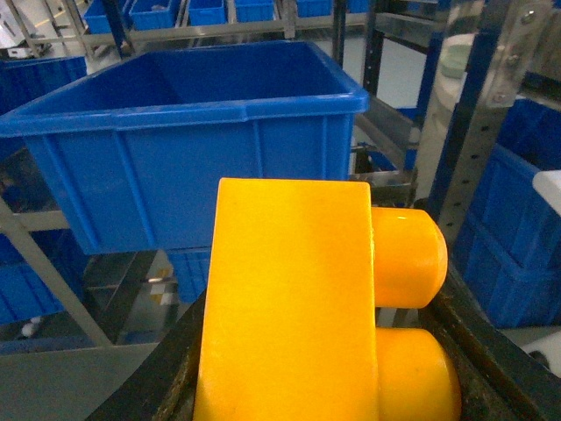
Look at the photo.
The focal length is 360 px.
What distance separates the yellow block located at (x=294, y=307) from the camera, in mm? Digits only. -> 72
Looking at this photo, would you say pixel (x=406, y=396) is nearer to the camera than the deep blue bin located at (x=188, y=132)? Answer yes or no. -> yes
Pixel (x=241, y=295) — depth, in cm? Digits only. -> 7.3
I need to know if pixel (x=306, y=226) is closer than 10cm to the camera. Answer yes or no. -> yes
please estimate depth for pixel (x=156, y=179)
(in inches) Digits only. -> 13.8
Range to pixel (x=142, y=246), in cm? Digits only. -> 40.5
